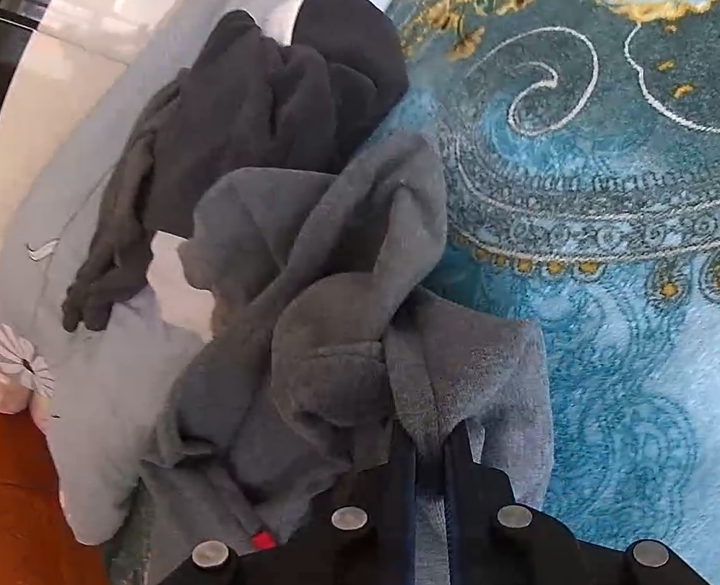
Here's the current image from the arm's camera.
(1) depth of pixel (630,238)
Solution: 159 mm.
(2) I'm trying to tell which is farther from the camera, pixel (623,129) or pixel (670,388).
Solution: Pixel (623,129).
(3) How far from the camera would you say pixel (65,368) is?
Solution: 505 mm.
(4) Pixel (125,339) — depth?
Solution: 472 mm.
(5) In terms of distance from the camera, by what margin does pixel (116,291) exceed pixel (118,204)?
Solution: 74 mm.
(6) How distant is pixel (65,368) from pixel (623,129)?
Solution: 649 mm.
